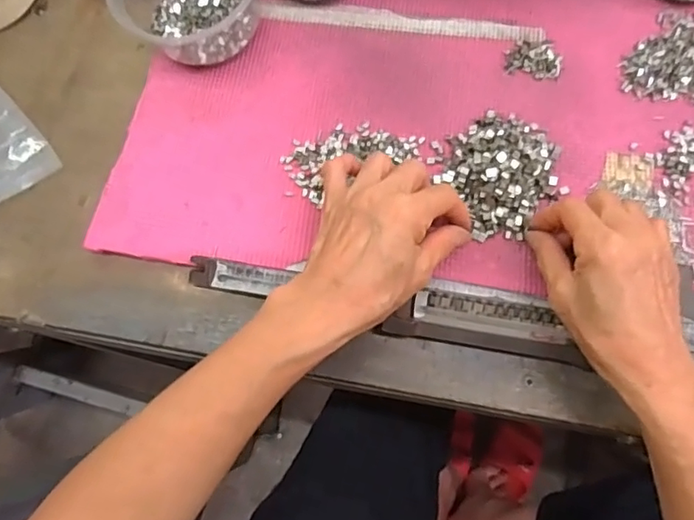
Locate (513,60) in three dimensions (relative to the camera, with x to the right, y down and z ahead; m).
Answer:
(0.133, -0.159, 0.425)

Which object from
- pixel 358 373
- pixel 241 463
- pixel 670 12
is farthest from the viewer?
pixel 241 463

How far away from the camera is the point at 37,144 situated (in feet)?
1.465

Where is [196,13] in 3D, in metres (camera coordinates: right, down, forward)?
(-0.119, -0.196, 0.432)

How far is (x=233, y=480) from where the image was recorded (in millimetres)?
1008

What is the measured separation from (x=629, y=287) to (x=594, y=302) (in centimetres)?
2.0

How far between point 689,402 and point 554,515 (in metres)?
0.470

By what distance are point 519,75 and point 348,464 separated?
0.398 metres

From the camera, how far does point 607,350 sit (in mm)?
306

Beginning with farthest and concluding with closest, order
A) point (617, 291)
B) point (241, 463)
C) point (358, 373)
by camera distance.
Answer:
point (241, 463) → point (358, 373) → point (617, 291)

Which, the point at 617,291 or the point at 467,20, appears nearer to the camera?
the point at 617,291

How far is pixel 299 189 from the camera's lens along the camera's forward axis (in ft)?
1.345

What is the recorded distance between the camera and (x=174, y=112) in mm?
439

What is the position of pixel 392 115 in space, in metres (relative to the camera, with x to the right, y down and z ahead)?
(0.036, -0.113, 0.423)

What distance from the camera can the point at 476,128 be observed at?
407mm

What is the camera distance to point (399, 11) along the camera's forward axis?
452 mm

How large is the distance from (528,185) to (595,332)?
122 millimetres

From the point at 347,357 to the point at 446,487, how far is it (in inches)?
22.45

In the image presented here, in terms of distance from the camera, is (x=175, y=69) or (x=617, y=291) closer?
(x=617, y=291)

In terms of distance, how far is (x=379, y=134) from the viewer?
417 millimetres

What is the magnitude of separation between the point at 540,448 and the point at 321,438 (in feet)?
1.791

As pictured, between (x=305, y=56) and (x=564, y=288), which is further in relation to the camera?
(x=305, y=56)

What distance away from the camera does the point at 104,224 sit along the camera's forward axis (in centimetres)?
41.3
